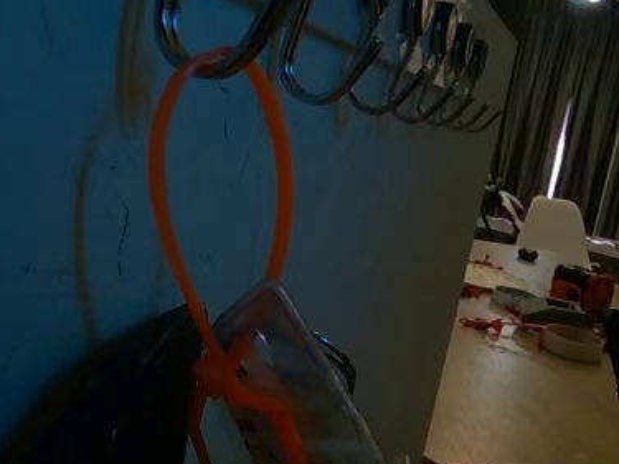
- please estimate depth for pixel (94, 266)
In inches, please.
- about 3.8 inches
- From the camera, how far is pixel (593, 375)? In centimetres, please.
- about 83.8 centimetres
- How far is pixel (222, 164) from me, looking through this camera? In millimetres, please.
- about 122 millimetres
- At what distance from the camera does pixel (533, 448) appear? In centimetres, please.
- about 62.3 centimetres
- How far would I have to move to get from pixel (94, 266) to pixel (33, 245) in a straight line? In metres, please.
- about 0.012 metres
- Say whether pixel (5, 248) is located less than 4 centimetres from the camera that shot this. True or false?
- false
